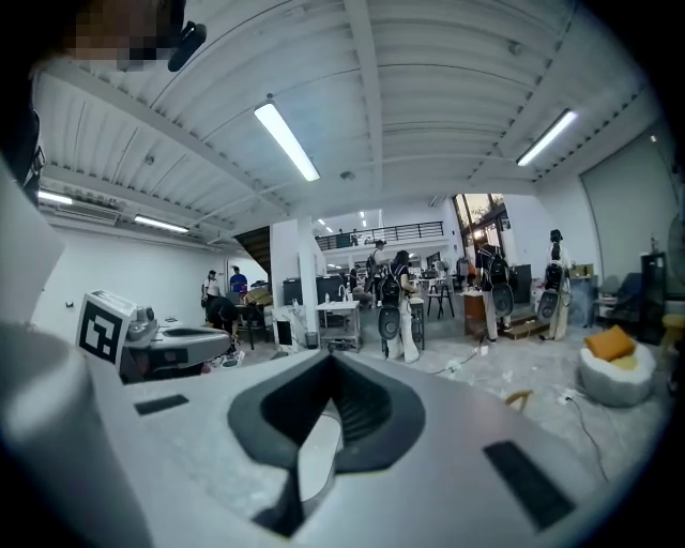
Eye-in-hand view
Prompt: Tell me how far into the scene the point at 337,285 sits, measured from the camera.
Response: 9.9 feet.

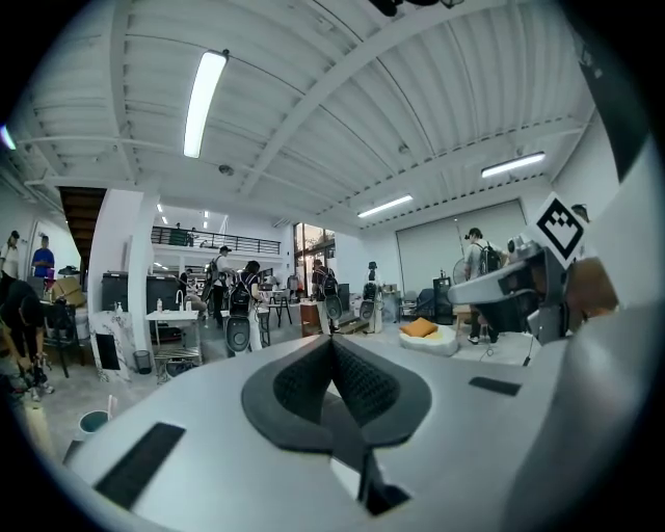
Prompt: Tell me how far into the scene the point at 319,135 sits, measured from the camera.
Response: 5.1 feet.

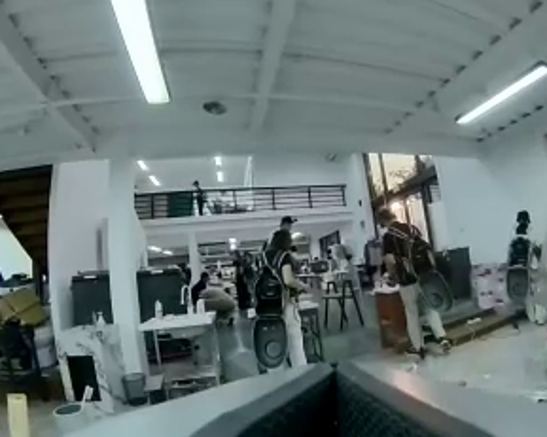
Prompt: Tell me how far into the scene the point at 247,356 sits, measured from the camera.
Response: 9.6 feet.

